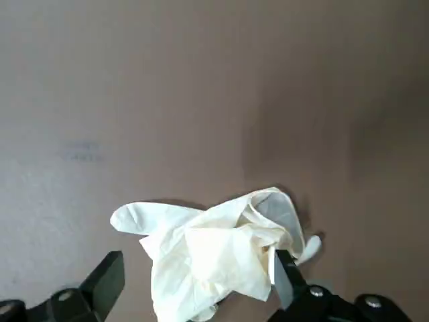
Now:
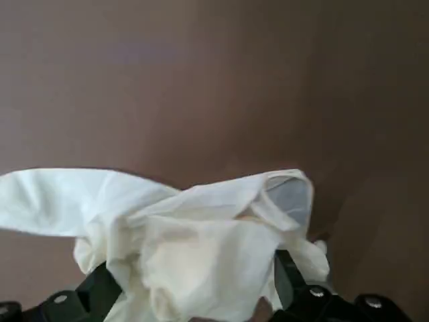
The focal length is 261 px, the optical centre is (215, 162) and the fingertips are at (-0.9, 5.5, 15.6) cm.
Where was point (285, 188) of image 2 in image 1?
[271, 199]
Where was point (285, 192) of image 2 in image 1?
[272, 203]
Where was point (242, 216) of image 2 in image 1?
[242, 223]
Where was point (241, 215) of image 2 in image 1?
[241, 223]
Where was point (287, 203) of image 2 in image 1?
[277, 210]
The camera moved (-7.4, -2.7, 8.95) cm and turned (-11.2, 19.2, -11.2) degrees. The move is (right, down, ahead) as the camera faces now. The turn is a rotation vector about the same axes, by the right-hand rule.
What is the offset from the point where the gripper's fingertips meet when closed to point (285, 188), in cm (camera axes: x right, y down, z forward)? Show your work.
Same point in image 1: (271, 199)
Lens distortion: small
With the camera's turn undone = (271, 199) rotated by (11.2, -19.2, 11.2) degrees = (180, 149)
Parallax in x = 180 - 285 = -105 px
Pixels from centre = 180 - 215 = -35 px
Depth = (focal length * move right - pixels from centre * move ahead) / parallax = (261 * (-7.4) - (-35) * 8.95) / (-105) = (-1931.4 - (-313.25)) / (-105) = -1618.15 / (-105) = 15.4 cm
Right of the camera = (x - centre x) * depth / focal length = (285 - 215) * 15.4 / 261 = 4.1 cm
Down from the camera = (y - centre y) * depth / focal length = (188 - 162) * 15.4 / 261 = 1.5 cm
Offset = (right, down, depth) - fingertips = (4.1, 1.5, 15.4) - (-0.9, 5.5, 15.6) = (5.0, -4.0, -0.2) cm
Between the fingers? no
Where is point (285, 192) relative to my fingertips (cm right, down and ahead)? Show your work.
Same point in image 1: (272, 203)
Lens distortion: small
With the camera's turn undone = (272, 203) rotated by (11.2, -19.2, 11.2) degrees = (180, 153)
Parallax in x = 180 - 285 = -105 px
Pixels from centre = 180 - 215 = -35 px
Depth = (focal length * move right - pixels from centre * move ahead) / parallax = (261 * (-7.4) - (-35) * 8.95) / (-105) = (-1931.4 - (-313.25)) / (-105) = -1618.15 / (-105) = 15.4 cm
Right of the camera = (x - centre x) * depth / focal length = (285 - 215) * 15.4 / 261 = 4.1 cm
Down from the camera = (y - centre y) * depth / focal length = (192 - 162) * 15.4 / 261 = 1.8 cm
Offset = (right, down, depth) - fingertips = (4.1, 1.8, 15.4) - (-0.9, 5.5, 15.6) = (5.0, -3.7, -0.2) cm
Between the fingers? no
